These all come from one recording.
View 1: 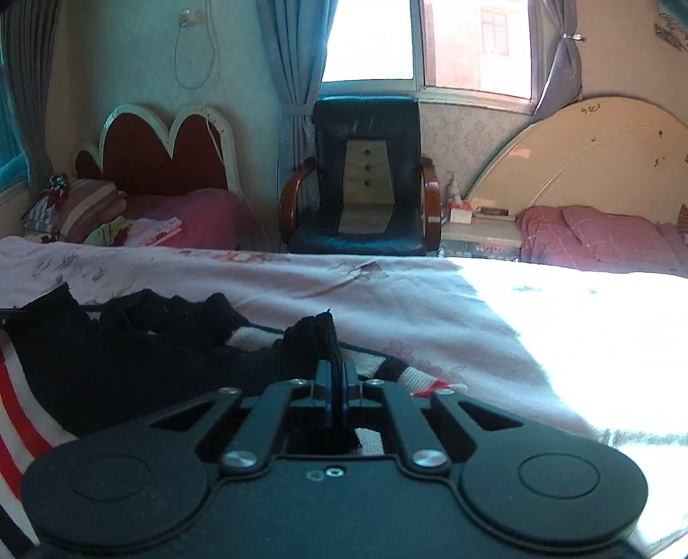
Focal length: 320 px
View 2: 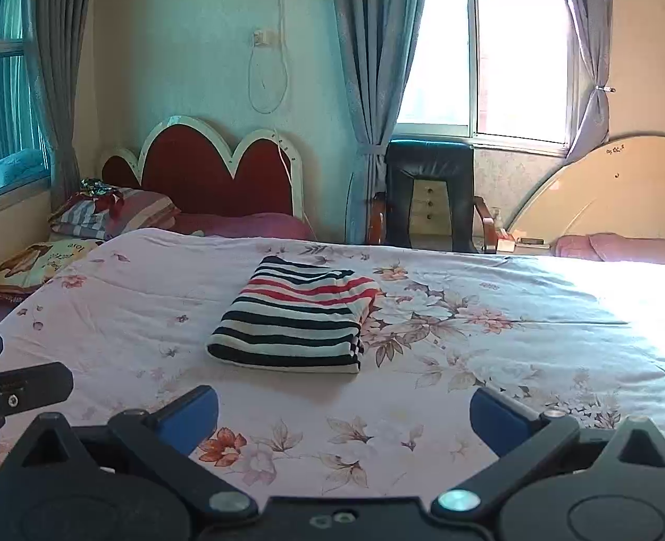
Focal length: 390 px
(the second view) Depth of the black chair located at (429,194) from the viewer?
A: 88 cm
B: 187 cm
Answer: B: 187 cm
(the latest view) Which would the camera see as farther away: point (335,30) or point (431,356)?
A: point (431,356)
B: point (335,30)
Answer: B: point (335,30)
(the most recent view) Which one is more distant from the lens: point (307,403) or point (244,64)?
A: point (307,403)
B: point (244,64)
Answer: B: point (244,64)
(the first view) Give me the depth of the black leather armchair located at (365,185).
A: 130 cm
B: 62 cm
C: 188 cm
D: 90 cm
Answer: A: 130 cm
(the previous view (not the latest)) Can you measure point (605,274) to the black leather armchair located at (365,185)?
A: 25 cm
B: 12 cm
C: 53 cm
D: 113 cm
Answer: D: 113 cm
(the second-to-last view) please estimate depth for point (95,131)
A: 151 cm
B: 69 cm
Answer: A: 151 cm
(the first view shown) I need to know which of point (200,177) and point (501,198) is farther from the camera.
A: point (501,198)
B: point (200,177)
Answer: B: point (200,177)
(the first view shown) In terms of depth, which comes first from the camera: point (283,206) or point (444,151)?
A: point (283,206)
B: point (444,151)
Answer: A: point (283,206)
